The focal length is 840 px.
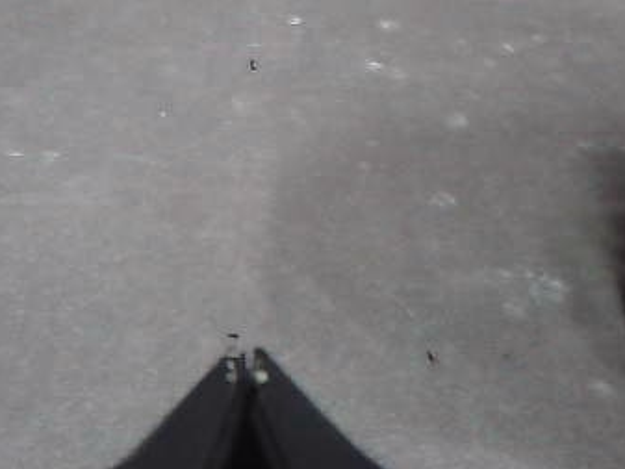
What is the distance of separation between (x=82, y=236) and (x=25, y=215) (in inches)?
1.20

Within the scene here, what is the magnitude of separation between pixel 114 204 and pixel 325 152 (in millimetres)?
116

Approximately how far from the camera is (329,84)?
0.503 m

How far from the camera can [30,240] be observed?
350mm

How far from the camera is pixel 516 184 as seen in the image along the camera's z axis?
1.389 ft

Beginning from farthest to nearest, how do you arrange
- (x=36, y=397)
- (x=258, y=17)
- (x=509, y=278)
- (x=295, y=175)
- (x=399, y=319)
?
(x=258, y=17), (x=295, y=175), (x=509, y=278), (x=399, y=319), (x=36, y=397)

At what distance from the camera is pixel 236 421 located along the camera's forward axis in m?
0.107

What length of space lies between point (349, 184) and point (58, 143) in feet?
0.488

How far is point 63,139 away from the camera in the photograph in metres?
0.422

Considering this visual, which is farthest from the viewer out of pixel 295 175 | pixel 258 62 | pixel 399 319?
pixel 258 62

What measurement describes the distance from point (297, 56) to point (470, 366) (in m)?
0.281

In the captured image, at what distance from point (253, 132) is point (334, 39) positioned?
144 mm

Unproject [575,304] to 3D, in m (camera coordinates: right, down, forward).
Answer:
(0.105, 0.028, 0.349)

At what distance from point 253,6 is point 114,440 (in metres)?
0.404

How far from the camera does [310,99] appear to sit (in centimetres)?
48.5

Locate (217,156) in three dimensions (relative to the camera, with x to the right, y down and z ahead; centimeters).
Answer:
(-4.8, -3.9, 42.2)

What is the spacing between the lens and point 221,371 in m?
0.119

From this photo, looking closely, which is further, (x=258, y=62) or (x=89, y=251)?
(x=258, y=62)

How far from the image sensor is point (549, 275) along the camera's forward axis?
1.194ft

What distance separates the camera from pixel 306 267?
353 millimetres

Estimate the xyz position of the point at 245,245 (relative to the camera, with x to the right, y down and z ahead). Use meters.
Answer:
(-0.029, 0.005, 0.362)

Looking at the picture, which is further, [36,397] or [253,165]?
[253,165]

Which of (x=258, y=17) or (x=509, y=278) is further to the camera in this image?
(x=258, y=17)
